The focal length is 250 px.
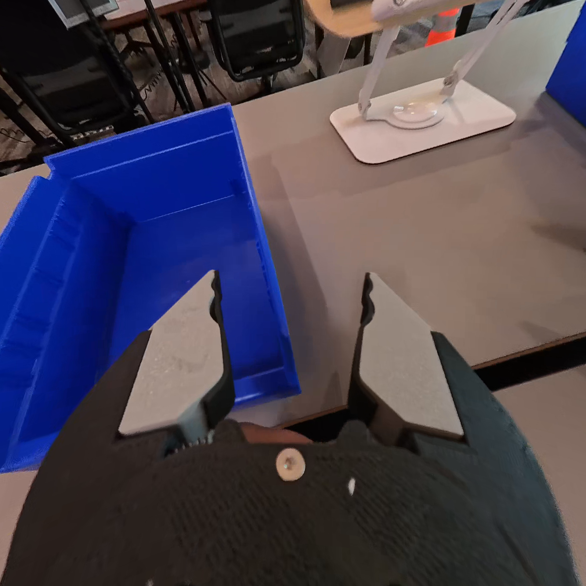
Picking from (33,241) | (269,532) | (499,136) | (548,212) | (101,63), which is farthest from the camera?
(101,63)

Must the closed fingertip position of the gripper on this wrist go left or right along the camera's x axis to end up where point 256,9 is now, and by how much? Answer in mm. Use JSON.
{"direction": "left", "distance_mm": 197}

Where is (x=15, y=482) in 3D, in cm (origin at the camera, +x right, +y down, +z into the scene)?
(-22.9, 15.6, 20.3)

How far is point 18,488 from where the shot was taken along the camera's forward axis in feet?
0.656

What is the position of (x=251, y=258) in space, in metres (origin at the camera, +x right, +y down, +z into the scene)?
(-0.048, -0.039, 0.282)

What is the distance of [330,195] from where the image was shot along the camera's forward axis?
0.319 metres

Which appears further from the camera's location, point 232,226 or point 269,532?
point 232,226

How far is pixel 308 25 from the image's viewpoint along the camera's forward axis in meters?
3.016

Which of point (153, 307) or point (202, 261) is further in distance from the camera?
point (202, 261)

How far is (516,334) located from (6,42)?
89.05 inches

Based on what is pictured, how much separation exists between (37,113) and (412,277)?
2.304 m

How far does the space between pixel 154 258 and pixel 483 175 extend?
0.414 meters

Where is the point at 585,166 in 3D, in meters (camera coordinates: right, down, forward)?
(0.330, -0.142, 0.277)

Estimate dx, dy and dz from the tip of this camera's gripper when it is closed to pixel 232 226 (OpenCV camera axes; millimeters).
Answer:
(-77, -70, 162)

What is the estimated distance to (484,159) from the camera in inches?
12.14

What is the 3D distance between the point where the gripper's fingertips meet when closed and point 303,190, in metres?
0.220

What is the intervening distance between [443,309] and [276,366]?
15.8 centimetres

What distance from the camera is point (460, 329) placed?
0.210 m

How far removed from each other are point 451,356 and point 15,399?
27.4 cm

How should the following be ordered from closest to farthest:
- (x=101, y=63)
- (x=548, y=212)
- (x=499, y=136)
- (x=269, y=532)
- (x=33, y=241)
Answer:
(x=269, y=532) < (x=33, y=241) < (x=548, y=212) < (x=499, y=136) < (x=101, y=63)

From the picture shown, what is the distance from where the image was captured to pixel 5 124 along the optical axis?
2.767 meters

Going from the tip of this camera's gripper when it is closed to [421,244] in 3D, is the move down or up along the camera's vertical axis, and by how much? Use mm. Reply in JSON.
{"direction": "up", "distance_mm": 36}

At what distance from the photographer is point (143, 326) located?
0.259 metres

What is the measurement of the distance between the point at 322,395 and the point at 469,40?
2.334 ft

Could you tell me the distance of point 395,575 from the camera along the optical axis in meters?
0.038

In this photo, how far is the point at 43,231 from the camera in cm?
23.8

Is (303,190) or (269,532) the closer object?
(269,532)
